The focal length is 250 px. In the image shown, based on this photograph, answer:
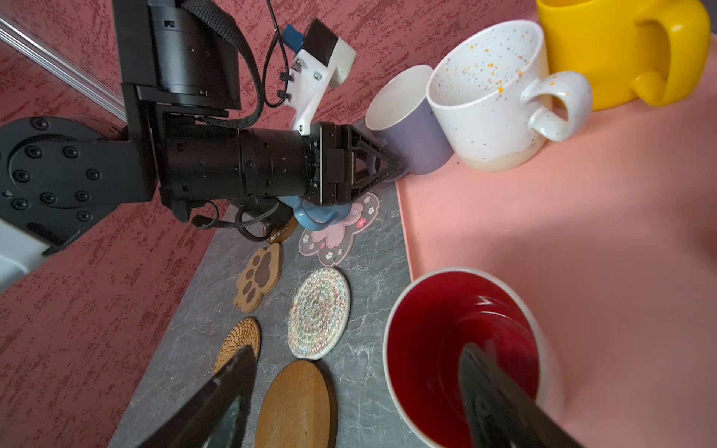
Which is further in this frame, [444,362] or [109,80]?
[109,80]

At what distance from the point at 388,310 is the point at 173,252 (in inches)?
27.07

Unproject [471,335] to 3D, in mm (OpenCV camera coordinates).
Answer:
(92, 86, 196)

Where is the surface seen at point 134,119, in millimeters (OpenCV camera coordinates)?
(-139, -58, 160)

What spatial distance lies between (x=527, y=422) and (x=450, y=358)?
15.0cm

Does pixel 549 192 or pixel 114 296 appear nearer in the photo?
pixel 549 192

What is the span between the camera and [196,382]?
16.42 inches

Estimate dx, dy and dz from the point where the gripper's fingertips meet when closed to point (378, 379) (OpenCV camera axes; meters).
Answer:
(0.024, 0.091, 0.140)

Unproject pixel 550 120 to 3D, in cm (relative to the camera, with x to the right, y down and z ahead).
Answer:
(15.4, -7.1, 19.7)

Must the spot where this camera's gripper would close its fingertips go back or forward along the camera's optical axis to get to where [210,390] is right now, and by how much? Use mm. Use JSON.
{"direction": "back", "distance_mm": 23}

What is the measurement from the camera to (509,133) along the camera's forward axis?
0.680 feet

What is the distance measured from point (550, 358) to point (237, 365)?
0.436ft

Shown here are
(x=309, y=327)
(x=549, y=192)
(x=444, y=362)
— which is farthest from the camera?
(x=309, y=327)

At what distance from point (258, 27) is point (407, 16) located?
250 mm

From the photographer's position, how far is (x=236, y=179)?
0.644 feet

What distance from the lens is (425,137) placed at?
10.80 inches

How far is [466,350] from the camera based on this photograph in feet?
0.295

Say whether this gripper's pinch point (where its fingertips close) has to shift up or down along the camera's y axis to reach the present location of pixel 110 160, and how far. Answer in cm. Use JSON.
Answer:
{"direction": "up", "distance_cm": 8.3}

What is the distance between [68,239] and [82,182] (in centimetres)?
3.6

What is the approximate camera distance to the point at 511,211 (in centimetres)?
22.9

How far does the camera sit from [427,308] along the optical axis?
6.99 inches

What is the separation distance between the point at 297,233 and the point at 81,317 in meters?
0.526

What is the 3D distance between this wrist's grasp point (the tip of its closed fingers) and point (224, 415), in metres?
0.042

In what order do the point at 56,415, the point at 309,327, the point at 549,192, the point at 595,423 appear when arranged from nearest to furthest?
1. the point at 595,423
2. the point at 549,192
3. the point at 309,327
4. the point at 56,415

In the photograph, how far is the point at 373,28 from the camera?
1.313ft

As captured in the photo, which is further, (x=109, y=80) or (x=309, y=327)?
(x=109, y=80)

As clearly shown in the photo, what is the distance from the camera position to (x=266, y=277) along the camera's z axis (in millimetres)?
428
